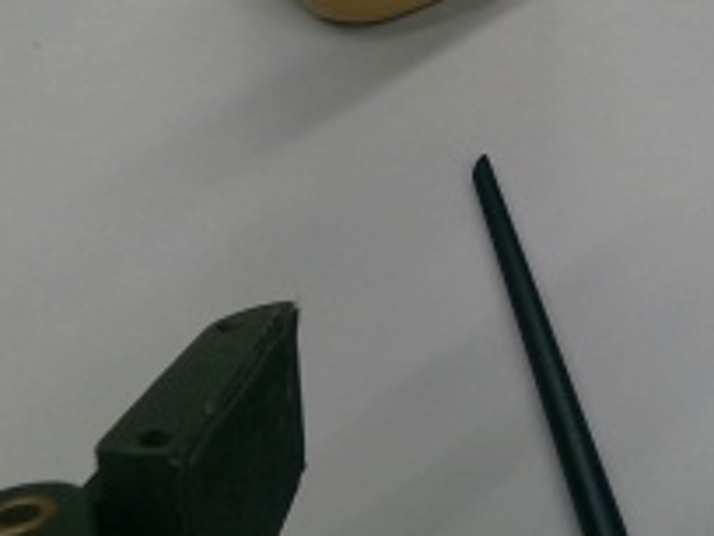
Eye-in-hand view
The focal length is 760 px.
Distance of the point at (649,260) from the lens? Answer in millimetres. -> 165 millimetres
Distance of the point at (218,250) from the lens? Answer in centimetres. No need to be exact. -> 19 centimetres
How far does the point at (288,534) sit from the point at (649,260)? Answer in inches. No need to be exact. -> 4 inches
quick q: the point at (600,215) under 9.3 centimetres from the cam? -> no
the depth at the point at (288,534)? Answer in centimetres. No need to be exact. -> 16 centimetres
